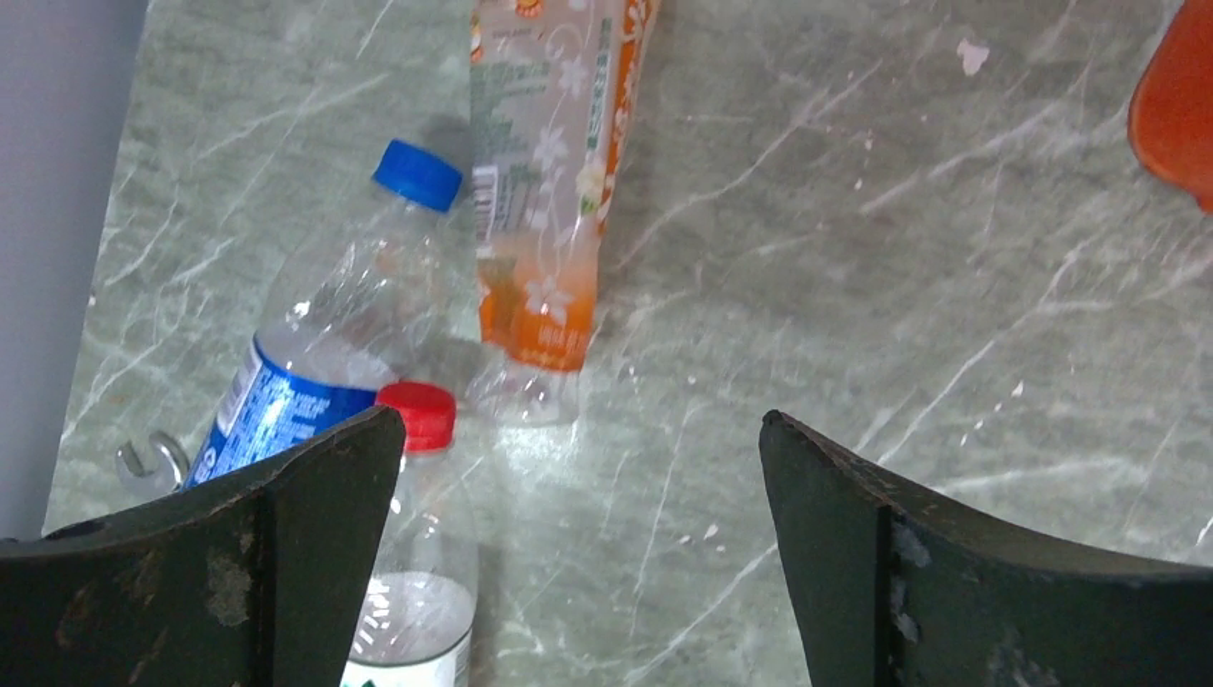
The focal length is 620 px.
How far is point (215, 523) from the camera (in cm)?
7.9
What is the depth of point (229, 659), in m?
0.081
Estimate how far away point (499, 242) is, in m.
0.217
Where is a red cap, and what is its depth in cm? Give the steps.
Location: (422, 401)
Opposite edges: (415, 382), (415, 451)
Size in the image = 451 - 382 = 69 px
Real size ≈ 2.8 cm
Distance = focal length · real size / size in the image = 620 · 2.8 / 69 = 25.2 cm
